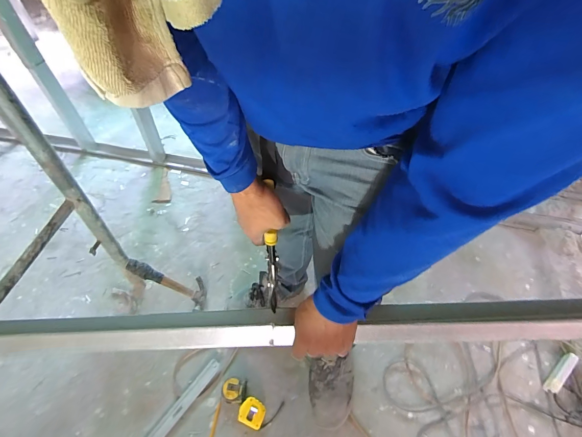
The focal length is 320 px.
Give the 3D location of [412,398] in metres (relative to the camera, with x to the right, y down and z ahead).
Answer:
(0.354, 0.523, 0.918)

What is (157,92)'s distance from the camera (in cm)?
21.9

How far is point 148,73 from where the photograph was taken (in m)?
0.208

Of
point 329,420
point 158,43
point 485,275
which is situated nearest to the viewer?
point 158,43

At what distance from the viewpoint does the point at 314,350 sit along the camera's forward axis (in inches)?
18.23

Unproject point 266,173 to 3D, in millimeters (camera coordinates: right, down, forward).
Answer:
(-38, -72, 502)

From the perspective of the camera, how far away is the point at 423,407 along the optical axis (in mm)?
902

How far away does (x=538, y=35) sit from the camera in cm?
14.6

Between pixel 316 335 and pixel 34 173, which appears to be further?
pixel 34 173

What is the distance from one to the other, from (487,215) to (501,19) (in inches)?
5.20

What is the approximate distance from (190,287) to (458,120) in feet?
3.568

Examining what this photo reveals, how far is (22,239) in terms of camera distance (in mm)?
1247

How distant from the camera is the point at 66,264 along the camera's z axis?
118.1 centimetres

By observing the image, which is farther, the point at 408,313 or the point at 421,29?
the point at 408,313

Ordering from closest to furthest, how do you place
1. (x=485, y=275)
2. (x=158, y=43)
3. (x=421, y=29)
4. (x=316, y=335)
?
(x=421, y=29) < (x=158, y=43) < (x=316, y=335) < (x=485, y=275)

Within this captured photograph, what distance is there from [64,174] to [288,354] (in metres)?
0.777

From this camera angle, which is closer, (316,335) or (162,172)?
(316,335)

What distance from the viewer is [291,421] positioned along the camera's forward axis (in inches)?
35.22

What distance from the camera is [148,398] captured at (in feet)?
3.036

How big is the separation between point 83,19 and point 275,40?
102 mm

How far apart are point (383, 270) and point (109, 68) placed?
0.956 ft

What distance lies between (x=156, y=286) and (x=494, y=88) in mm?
1173

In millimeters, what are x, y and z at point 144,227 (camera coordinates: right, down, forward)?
(-606, 37, 1304)
